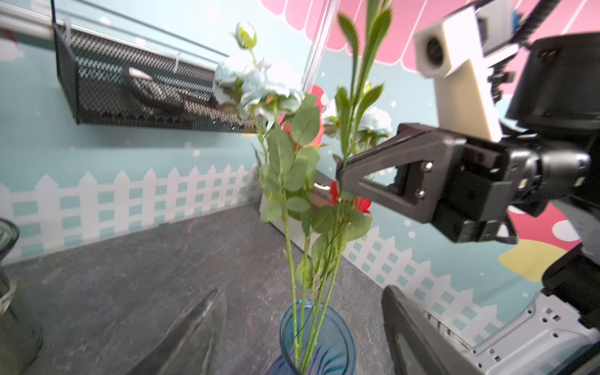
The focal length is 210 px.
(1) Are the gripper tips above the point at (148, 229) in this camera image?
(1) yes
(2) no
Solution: 2
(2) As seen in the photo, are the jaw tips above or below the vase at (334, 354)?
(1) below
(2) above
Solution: 2
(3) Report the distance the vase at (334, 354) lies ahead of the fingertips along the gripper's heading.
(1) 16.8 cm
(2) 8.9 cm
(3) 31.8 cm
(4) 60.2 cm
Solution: 2
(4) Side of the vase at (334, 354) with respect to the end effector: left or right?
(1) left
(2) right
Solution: 2
